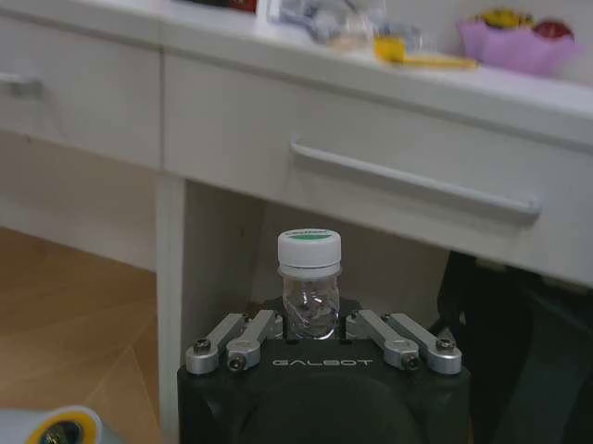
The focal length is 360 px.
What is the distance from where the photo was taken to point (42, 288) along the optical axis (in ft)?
3.36

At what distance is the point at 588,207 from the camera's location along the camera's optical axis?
326mm

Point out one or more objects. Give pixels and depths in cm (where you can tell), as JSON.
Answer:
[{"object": "small bottle", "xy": [309, 282]}, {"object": "drawer handle", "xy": [412, 180], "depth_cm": 34.3}]

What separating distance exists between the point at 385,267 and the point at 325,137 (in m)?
0.65

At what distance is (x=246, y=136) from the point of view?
1.211 feet

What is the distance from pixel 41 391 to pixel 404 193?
0.88m

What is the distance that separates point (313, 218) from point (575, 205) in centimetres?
63.3

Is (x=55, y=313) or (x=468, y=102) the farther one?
(x=55, y=313)

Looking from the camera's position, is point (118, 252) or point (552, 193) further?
point (118, 252)

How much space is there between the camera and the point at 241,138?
0.37 m

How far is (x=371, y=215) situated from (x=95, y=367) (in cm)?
80.3

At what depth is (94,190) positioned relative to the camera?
1.06 metres

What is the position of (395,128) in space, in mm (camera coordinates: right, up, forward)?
(96, 91, 336)

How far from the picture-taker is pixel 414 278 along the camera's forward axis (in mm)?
935

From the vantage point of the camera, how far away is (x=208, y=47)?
33.7cm

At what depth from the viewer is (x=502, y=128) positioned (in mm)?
315

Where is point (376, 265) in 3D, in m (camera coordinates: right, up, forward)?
(0.221, -0.106, 0.940)

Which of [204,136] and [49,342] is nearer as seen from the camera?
[204,136]
